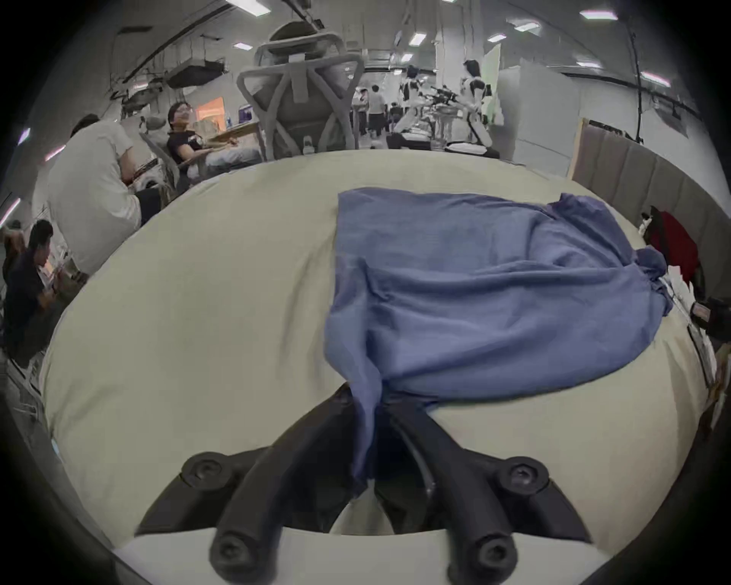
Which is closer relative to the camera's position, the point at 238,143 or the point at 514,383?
the point at 514,383

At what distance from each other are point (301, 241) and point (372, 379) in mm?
200

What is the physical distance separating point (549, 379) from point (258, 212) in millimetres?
449

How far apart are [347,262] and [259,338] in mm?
103

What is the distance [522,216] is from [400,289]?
0.254 meters

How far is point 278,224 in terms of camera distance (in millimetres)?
297

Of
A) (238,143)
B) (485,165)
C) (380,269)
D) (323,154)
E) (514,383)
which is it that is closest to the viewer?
(514,383)

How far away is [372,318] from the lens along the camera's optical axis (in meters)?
0.149

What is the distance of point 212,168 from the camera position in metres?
0.943

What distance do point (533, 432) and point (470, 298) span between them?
0.364 ft

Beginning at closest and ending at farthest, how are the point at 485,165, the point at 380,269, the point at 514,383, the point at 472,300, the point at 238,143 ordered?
the point at 514,383 < the point at 472,300 < the point at 380,269 < the point at 485,165 < the point at 238,143

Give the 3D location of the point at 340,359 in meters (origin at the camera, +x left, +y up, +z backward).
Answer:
(0.015, -0.040, -0.126)

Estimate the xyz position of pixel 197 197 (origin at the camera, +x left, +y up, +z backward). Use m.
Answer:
(0.595, 0.339, -0.564)

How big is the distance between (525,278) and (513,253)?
63 mm

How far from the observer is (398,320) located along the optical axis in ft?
0.479

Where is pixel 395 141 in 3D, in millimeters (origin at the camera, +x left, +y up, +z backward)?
(-460, 2362, -2828)

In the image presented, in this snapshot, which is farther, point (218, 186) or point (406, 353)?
point (218, 186)

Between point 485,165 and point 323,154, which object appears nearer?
point 485,165

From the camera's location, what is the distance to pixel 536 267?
6.47 inches

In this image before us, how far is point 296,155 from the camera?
0.847 m

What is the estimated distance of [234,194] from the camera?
468mm

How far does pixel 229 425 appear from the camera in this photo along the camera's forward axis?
10.7 cm

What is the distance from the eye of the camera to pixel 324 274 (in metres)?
0.206
